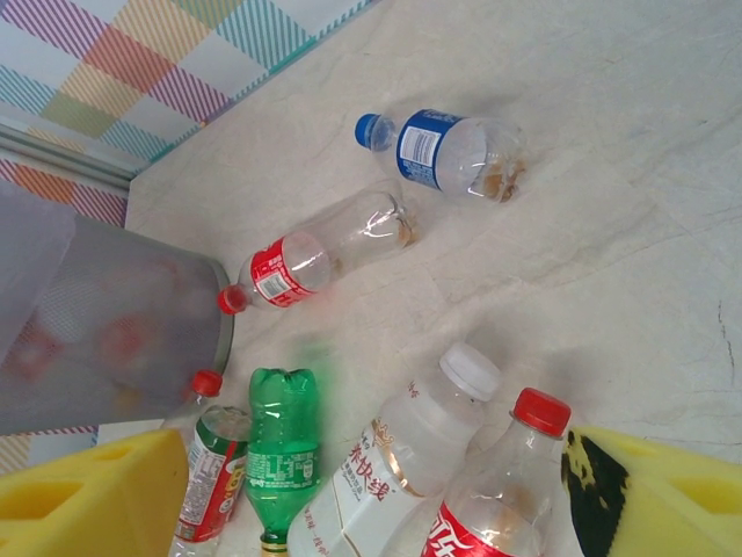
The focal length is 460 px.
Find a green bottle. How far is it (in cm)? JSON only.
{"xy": [282, 482], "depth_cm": 36.8}
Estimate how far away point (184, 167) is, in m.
0.708
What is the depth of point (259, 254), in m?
0.431
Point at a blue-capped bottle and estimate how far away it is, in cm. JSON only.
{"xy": [449, 153], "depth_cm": 31.9}
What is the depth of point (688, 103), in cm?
27.9
